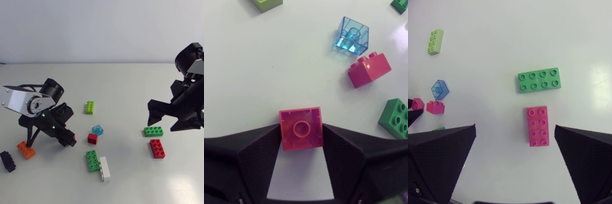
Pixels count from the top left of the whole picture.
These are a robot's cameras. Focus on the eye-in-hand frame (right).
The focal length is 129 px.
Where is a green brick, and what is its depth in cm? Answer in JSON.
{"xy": [538, 80], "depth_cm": 19.1}
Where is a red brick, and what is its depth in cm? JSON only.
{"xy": [537, 125], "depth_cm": 18.9}
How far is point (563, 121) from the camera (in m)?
0.199
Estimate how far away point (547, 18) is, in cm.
20.5
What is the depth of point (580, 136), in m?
0.073
